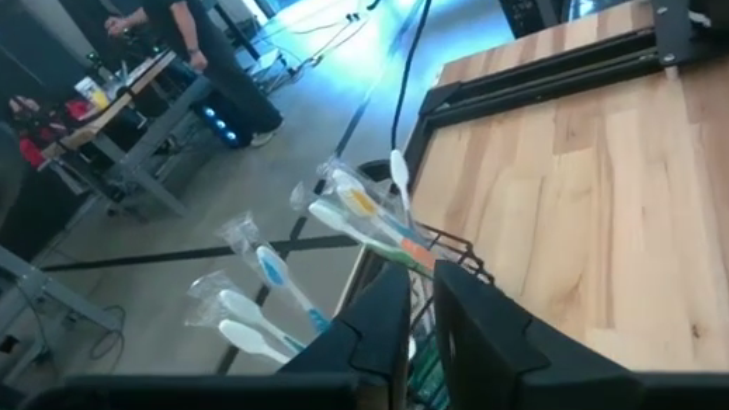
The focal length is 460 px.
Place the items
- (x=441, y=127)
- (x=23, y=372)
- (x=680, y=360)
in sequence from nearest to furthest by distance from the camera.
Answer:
1. (x=680, y=360)
2. (x=441, y=127)
3. (x=23, y=372)

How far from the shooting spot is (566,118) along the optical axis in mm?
531

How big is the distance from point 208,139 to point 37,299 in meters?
1.832

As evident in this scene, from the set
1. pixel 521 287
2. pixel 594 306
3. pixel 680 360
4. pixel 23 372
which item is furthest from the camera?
pixel 23 372

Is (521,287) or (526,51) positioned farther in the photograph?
(526,51)

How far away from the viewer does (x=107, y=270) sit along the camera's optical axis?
341.3 centimetres

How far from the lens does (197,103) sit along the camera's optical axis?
11.305 ft

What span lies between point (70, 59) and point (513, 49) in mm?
3861

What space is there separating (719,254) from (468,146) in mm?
321

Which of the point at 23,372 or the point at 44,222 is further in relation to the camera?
the point at 44,222

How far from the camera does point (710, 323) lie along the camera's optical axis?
12.06 inches

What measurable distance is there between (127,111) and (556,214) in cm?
336.0

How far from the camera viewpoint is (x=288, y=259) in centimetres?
223.3

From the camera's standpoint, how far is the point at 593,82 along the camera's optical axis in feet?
1.756

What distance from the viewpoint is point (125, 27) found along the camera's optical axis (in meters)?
3.483

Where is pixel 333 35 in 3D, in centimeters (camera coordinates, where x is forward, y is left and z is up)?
(440.2, 29.7, 165.0)

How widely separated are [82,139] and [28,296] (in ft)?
3.374

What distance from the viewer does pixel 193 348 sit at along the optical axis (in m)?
2.164

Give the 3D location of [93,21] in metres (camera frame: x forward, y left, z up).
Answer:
(3.487, 2.067, 1.400)

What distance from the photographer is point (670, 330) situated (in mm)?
318

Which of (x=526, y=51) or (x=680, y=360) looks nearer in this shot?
(x=680, y=360)

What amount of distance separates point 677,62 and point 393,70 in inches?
108.56

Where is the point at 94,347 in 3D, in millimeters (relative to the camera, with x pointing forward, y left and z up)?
(2710, 1568, -830)
